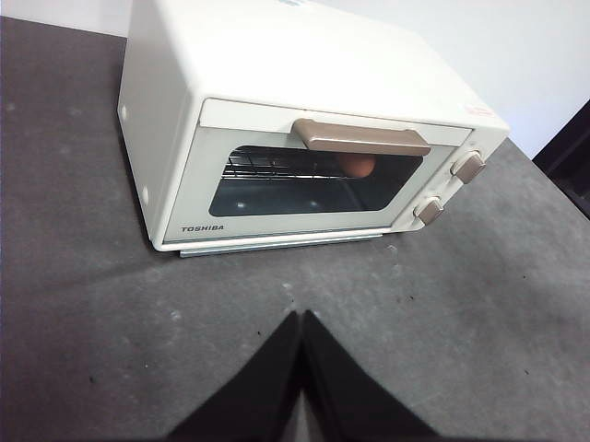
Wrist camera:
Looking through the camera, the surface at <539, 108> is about 1.37 m away.
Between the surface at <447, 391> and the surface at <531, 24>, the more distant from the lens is the surface at <531, 24>.
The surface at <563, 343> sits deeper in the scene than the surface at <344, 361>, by 0.51 m.
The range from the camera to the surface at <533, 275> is 0.68 m.
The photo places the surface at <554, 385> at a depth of 0.53 m.
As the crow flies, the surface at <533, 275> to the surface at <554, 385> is 0.20 m.
